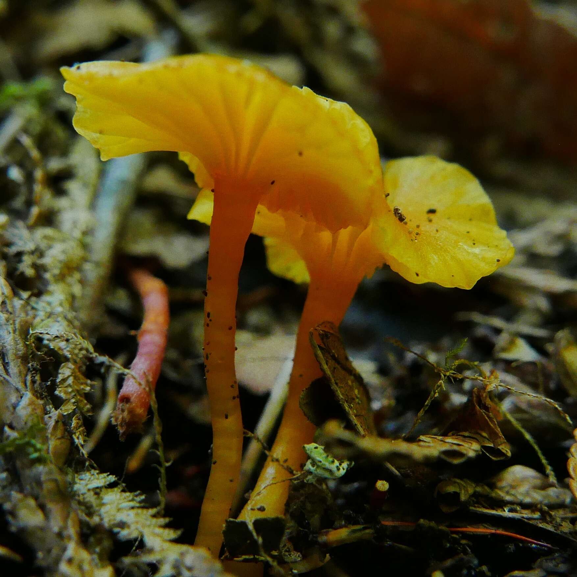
the brown decaying leaf at (x=400, y=446) camera depth ... 0.050 m
depth reading for the yellow mushroom at (x=241, y=175) ... 0.054 m
the small stick at (x=145, y=354) camera distance ... 0.061 m
camera-to-twig at (x=115, y=205) distance ... 0.081 m
the fallen leaf at (x=342, y=377) distance from lens ... 0.058 m
distance from camera to the spot at (x=541, y=322) ... 0.081 m
